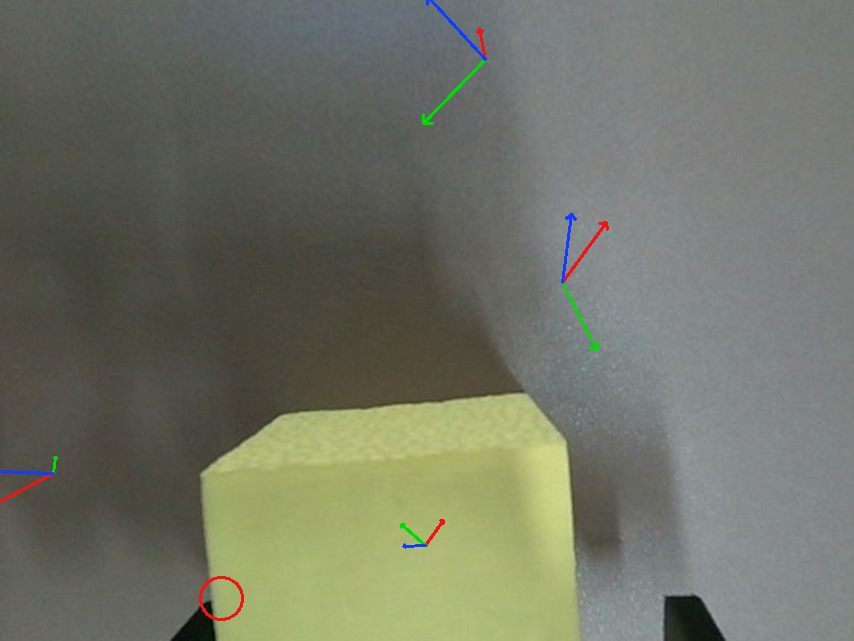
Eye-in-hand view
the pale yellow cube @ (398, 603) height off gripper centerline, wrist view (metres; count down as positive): -0.026
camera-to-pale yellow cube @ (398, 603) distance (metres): 0.114
